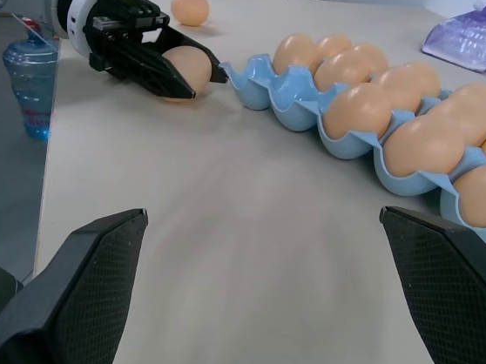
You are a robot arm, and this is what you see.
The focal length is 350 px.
Operator: Depth comparison between pixel <188, 51> and pixel <339, 244>: which is farther?
Robot: Pixel <188, 51>
Operator: Which is farther from the spot the photo was taken from, pixel <463, 346> or pixel <78, 127>?
Robot: Pixel <78, 127>
Operator: Distance, pixel <339, 244> to pixel <234, 74>?
Robot: 170 millimeters
Operator: Please tell me the depth of pixel <234, 74> as seen from the camera.
Robot: 286 millimeters
